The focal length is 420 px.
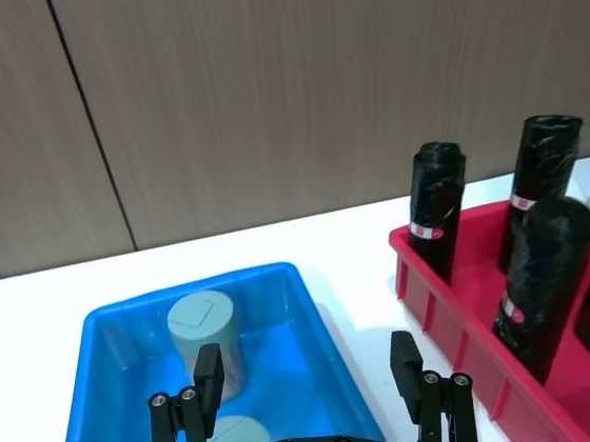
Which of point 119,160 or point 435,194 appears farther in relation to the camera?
point 119,160

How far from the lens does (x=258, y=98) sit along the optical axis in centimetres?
47.0

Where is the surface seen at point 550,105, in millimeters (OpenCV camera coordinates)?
(364, -164, 589)

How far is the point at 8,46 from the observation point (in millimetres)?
379

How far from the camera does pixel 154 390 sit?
349 mm

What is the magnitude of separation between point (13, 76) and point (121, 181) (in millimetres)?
145

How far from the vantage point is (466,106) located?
0.552 m

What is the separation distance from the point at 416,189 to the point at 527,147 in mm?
110

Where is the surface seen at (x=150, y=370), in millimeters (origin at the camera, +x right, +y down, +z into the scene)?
(-128, 132, 364)

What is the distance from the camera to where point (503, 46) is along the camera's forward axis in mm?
520

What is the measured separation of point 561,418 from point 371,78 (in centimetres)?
38.7

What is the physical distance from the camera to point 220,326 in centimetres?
29.8

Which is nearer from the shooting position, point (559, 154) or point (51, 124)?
point (559, 154)

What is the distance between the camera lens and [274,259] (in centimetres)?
50.3

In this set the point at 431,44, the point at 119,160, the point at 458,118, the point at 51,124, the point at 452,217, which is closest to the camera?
the point at 452,217

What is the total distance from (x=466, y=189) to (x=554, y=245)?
393mm

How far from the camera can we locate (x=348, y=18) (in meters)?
0.452

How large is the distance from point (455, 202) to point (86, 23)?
0.377m

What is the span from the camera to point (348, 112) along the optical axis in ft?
1.673

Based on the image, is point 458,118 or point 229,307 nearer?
point 229,307

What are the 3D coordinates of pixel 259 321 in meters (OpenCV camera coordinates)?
(-0.033, 0.095, 0.392)

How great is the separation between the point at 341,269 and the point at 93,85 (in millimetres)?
331

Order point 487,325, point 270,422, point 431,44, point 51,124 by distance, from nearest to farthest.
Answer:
point 270,422, point 487,325, point 51,124, point 431,44
